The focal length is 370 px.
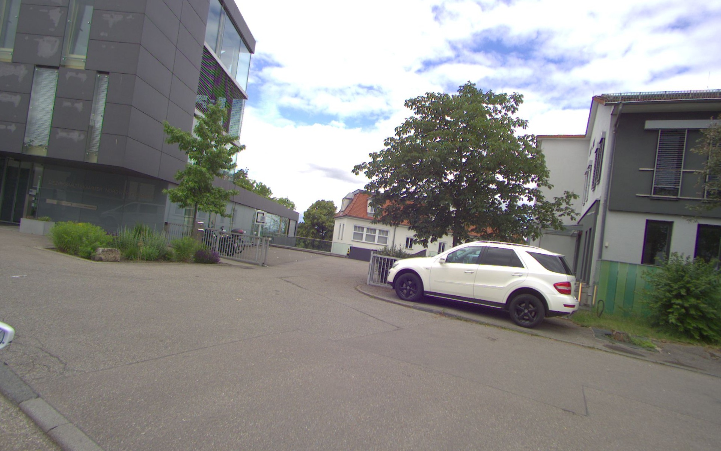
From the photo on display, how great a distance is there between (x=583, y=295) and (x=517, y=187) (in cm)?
627

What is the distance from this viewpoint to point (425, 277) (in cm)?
954

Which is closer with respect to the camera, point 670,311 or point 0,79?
point 670,311

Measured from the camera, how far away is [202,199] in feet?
41.0

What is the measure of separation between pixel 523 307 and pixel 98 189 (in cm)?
1784

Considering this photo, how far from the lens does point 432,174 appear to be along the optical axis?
1283 centimetres

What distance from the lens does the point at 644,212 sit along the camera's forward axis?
45.5ft

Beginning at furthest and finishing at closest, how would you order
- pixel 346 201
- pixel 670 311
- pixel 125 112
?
pixel 346 201 > pixel 125 112 > pixel 670 311

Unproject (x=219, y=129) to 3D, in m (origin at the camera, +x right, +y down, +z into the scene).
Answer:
(-5.03, -3.59, 13.06)

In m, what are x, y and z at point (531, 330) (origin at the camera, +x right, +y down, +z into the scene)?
(3.70, 1.99, 8.09)

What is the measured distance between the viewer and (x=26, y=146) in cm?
1361

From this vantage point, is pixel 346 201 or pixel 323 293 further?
pixel 346 201

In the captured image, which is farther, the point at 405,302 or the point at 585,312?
the point at 585,312

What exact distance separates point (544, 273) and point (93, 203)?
18.2 m

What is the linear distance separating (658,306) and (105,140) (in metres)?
17.9

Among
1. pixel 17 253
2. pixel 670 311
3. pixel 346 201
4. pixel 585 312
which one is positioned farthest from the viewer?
pixel 346 201

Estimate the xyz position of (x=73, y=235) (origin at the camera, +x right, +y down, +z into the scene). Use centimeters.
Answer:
(-763, -1, 981)

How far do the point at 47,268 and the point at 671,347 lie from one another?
13448 millimetres

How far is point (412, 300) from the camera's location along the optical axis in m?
9.58

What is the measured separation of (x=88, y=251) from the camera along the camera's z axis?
30.8ft

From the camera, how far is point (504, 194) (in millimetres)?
12140

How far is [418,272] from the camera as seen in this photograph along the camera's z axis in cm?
965

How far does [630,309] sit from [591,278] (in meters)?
3.17
